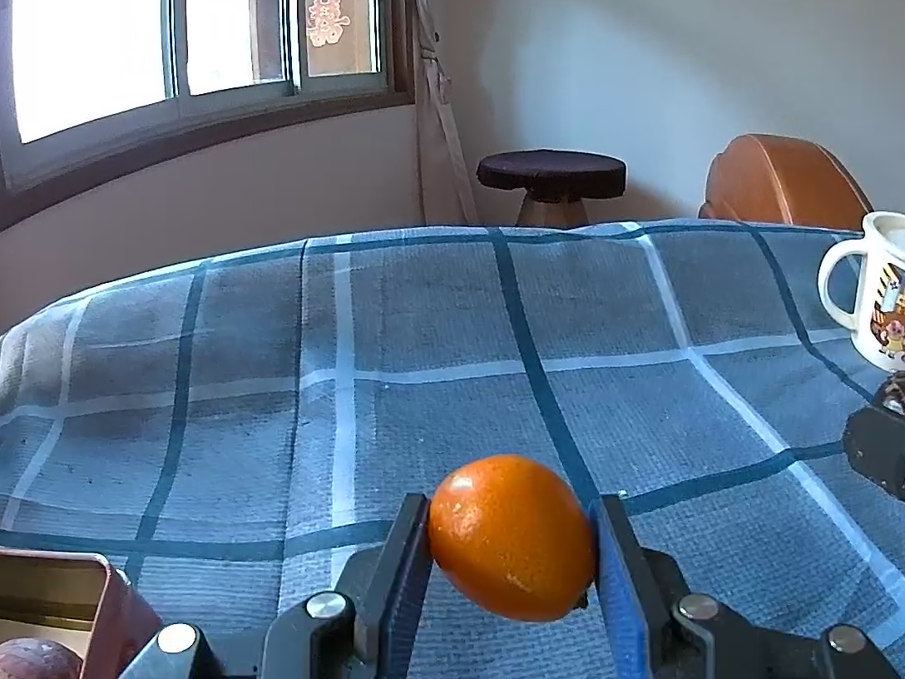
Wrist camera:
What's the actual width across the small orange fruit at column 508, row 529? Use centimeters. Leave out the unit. 3.9
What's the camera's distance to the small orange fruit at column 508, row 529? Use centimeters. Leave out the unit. 10.1
